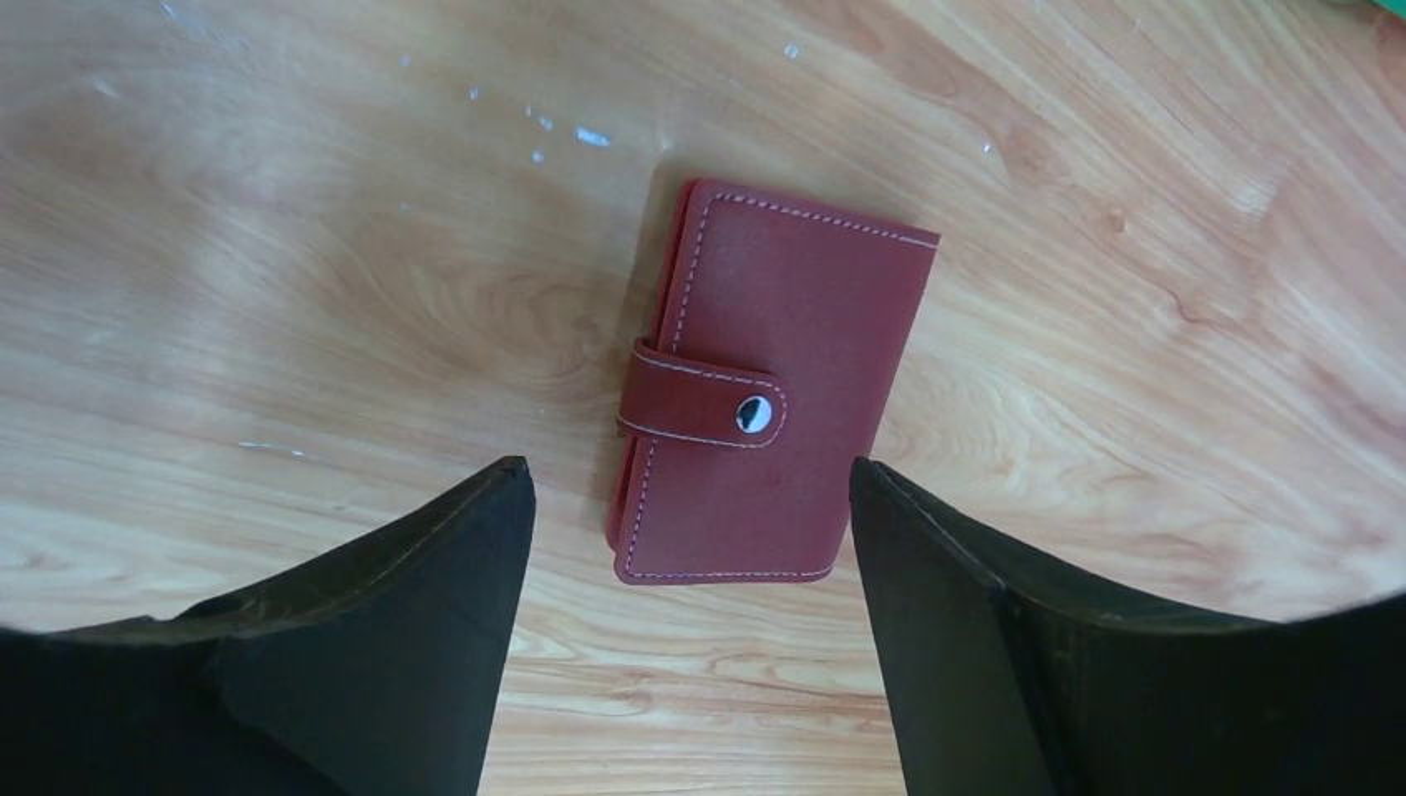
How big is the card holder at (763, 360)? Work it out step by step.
Real size ≈ 10.6 cm
Edges: (694, 583), (815, 202)
Size in pixels = √((815 - 694)² + (583 - 202)²) = 400 px
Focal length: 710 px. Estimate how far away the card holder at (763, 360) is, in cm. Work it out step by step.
Distance from the camera = focal length · real size / size in pixels = 710 · 10.6 / 400 = 18.8 cm
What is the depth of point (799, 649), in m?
0.25
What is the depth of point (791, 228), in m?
0.17
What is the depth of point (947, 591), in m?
0.10
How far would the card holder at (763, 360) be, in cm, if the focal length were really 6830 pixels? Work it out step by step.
Distance from the camera = focal length · real size / size in pixels = 6830 · 10.6 / 400 = 181.0 cm
